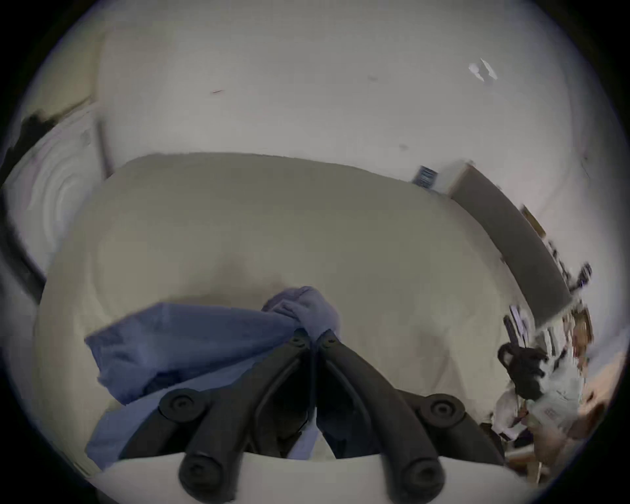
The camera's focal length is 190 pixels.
pixel <296, 170> depth (from camera): 709 millimetres
pixel <385, 201> camera distance: 738 millimetres
distance camera to pixel <415, 330>: 366 millimetres
pixel <248, 182> → pixel <385, 201> length: 550 millimetres
deeper object, pixel <196, 230> vs pixel <190, 136>: pixel <190, 136>
